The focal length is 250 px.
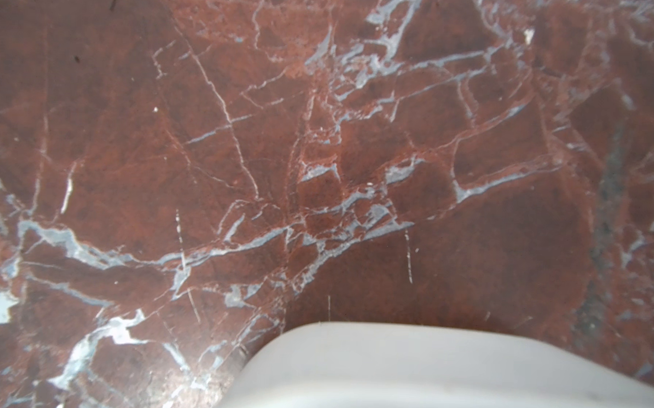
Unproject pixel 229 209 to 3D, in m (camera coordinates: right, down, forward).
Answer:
(-0.041, 0.002, 0.101)

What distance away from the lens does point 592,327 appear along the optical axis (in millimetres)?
108

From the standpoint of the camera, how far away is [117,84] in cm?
10.2

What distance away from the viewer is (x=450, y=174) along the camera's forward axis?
109mm

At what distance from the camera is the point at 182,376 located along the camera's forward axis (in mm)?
95

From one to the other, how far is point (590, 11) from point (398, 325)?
15.8 centimetres

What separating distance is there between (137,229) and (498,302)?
15.4 cm

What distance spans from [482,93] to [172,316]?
15.9 cm

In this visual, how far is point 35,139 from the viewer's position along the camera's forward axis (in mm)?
98

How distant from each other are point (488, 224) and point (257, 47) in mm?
122

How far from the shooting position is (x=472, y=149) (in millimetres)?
111

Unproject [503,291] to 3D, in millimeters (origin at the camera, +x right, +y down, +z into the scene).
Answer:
(75, 35, 106)

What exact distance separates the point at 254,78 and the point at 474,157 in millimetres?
100

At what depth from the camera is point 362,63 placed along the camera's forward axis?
0.110m

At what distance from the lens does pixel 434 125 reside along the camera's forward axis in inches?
4.34

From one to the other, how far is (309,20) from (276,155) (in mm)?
58

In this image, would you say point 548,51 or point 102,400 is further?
point 548,51

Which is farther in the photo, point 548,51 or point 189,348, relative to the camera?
point 548,51

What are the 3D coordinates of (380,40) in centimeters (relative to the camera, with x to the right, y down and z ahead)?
(2.3, -6.7, 11.1)

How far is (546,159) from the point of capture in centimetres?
11.3
